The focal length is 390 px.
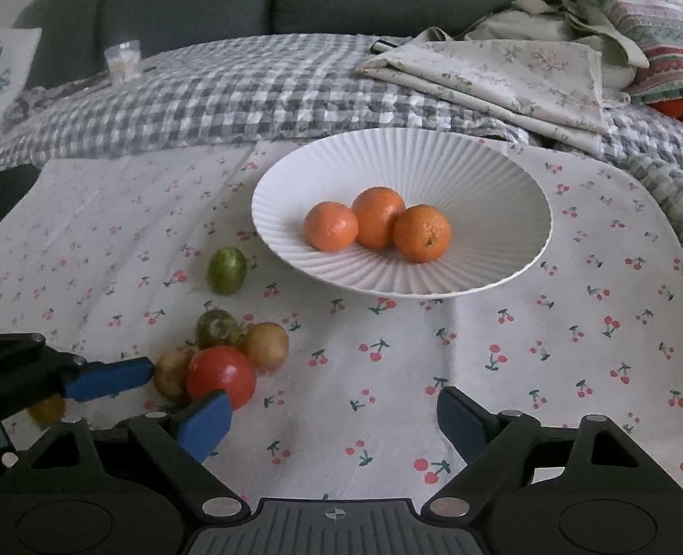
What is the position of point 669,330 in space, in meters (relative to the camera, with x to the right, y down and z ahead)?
(0.222, 0.032, 0.191)

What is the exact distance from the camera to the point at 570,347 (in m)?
0.207

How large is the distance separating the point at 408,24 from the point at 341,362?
2.611 ft

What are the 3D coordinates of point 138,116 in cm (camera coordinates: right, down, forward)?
(-28.1, -22.8, 45.6)

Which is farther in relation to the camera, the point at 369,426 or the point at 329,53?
the point at 329,53

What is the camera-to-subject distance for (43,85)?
0.921 metres

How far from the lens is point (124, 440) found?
73mm

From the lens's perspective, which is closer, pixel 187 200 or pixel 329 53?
pixel 187 200

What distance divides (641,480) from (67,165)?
0.668 metres

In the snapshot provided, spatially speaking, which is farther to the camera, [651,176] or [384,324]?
[651,176]

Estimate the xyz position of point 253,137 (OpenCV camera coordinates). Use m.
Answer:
(-0.102, -0.163, 0.423)

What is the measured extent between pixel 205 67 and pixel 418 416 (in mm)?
589

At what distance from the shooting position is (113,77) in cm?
58.6

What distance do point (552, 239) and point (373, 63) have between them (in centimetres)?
30.0

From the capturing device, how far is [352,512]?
54mm

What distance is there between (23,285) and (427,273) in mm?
373

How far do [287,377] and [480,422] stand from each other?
0.136 metres

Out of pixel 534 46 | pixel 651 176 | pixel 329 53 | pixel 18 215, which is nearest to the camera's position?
pixel 651 176

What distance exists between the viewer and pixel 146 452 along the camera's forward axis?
6.8 centimetres

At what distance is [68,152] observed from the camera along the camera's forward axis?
1.567 ft

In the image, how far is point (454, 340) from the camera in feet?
0.719

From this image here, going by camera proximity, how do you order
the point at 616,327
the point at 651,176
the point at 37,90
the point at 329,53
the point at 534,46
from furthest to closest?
the point at 37,90
the point at 329,53
the point at 534,46
the point at 651,176
the point at 616,327

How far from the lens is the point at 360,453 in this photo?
174mm
